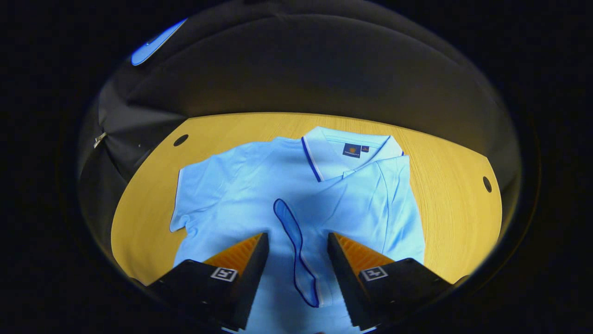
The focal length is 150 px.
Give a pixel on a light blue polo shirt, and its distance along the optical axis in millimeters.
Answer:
(241, 199), 174 millimeters

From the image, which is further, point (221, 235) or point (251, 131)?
point (251, 131)

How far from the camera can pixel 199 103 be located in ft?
0.99

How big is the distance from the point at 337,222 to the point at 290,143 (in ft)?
0.49

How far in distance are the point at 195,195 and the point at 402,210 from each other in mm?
281

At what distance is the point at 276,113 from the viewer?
0.30 metres

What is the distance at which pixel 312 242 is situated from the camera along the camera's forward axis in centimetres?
13.6

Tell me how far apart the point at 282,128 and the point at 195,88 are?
0.26 metres

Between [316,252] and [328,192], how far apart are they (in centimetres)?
8.1

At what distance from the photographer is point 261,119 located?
0.29 m

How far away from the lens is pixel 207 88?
0.24m

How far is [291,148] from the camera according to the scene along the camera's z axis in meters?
0.22

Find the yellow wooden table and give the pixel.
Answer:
(454, 185)

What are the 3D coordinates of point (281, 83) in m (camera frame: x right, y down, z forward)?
(-0.028, -0.180, 0.224)

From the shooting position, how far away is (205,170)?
20.3cm

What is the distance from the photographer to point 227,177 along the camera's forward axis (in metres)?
0.20

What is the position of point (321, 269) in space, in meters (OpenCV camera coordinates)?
(0.024, 0.109, 0.113)

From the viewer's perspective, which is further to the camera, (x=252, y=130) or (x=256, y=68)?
(x=252, y=130)

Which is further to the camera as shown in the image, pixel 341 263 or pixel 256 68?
pixel 256 68
